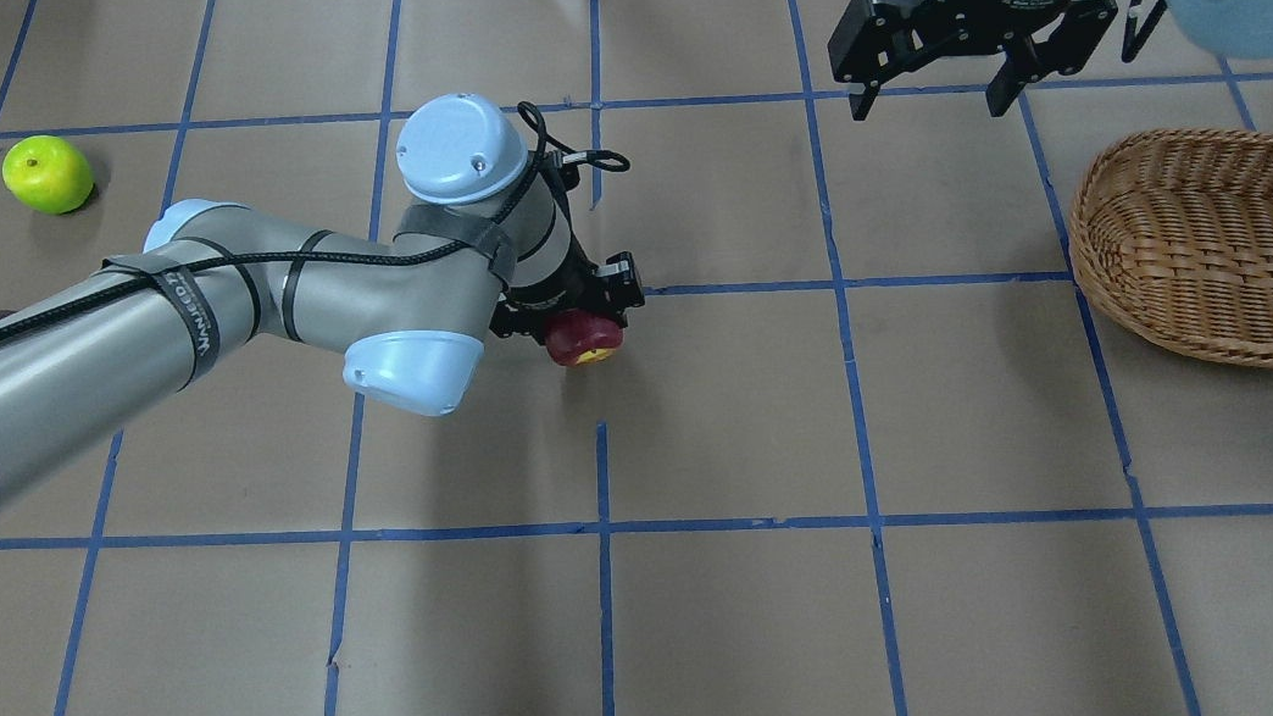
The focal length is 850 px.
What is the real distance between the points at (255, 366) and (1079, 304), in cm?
83.2
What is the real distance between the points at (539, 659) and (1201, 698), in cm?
54.9
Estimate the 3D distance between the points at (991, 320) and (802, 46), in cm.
38.0
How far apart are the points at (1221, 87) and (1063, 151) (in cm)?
20.6
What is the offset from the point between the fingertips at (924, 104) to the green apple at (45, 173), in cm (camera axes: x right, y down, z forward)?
-79.8, -0.6, 33.6
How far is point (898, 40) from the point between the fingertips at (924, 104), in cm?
7.6
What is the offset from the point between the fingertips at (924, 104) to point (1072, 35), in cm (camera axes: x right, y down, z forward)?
5.8, -2.3, -7.0
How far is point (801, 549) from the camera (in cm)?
76.8
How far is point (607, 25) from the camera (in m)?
1.027
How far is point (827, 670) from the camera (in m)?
0.726
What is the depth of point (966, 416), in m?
0.809
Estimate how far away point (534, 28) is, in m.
1.033
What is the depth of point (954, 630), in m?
0.736
